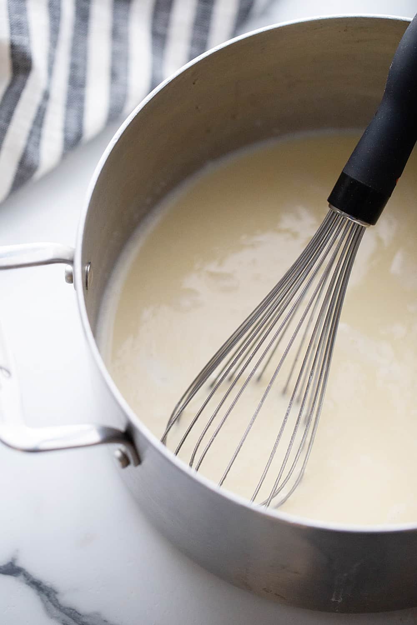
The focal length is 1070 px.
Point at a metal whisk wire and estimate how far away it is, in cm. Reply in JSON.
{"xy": [262, 348], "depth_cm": 51.1}
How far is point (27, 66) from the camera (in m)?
0.526
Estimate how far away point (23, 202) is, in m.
0.533
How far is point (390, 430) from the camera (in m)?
0.495
